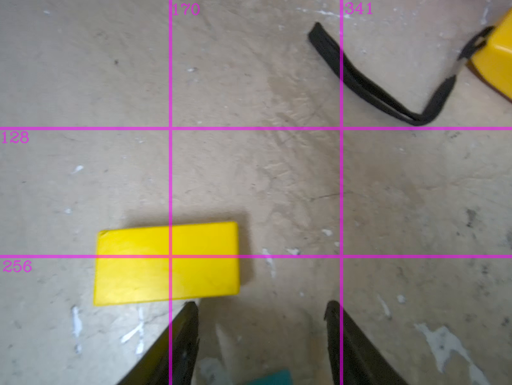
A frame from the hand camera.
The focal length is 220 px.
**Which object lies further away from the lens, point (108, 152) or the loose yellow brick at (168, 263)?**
point (108, 152)

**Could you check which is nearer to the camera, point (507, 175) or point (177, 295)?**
point (177, 295)

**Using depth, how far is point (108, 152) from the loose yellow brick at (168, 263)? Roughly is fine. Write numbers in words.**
seven centimetres

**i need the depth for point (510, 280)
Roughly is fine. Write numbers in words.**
eleven centimetres

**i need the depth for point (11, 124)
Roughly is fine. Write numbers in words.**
twelve centimetres

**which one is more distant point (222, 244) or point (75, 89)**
point (75, 89)

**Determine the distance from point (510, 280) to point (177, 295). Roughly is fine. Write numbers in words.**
sixteen centimetres

